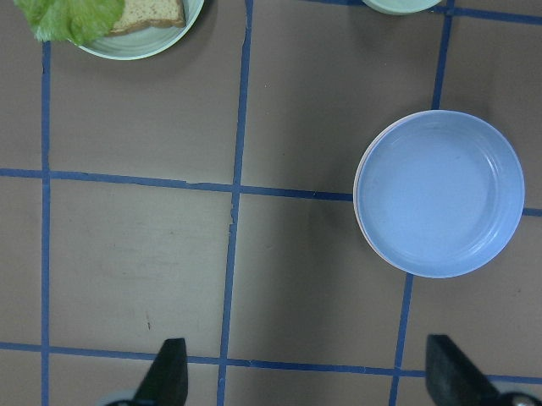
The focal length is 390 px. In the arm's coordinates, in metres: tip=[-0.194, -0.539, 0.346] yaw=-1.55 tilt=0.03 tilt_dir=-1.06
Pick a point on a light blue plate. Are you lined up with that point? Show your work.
Light blue plate: pixel (439, 185)
Where the gripper would land: (277, 222)
Offset right in the image ≈ 0.210 m
Offset up in the image ≈ 0.044 m
Image right, in the arm's axes = (cos(yaw), sin(yaw)) = (cos(-1.55), sin(-1.55)) = (0.021, -1.000)
Image up, in the arm's axes = (-sin(yaw), cos(yaw)) = (1.000, 0.021)
Move = offset right × image right + offset up × image up = 0.210 × (0.021, -1.000) + 0.044 × (1.000, 0.021) = (0.048, -0.209) m
Target = tip + move = (-0.194, -0.539) + (0.048, -0.209) = (-0.146, -0.748) m
Distance to move = √(0.048² + (-0.209)²) = 0.214 m
Lined up (within 0.02 m)? 0.214 ≥ 0.02, so no
